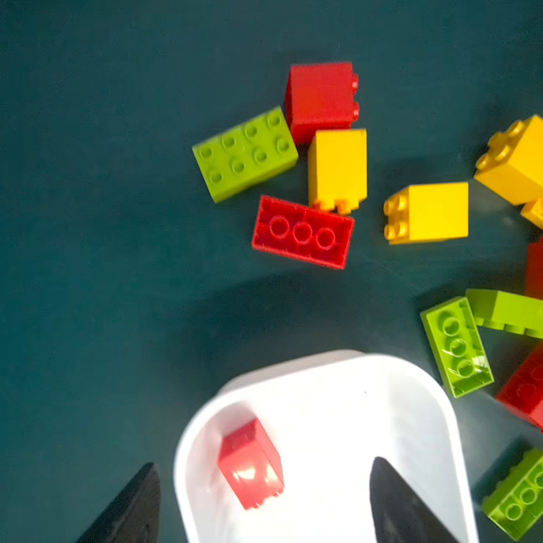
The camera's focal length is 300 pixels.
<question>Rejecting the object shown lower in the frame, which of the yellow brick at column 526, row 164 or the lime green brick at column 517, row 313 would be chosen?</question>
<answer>the yellow brick</answer>
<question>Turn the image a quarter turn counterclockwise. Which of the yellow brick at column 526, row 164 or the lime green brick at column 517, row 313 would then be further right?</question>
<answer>the lime green brick</answer>
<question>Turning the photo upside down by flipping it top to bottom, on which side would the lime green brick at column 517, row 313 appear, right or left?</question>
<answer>right</answer>
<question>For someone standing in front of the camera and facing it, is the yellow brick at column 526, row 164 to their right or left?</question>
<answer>left</answer>
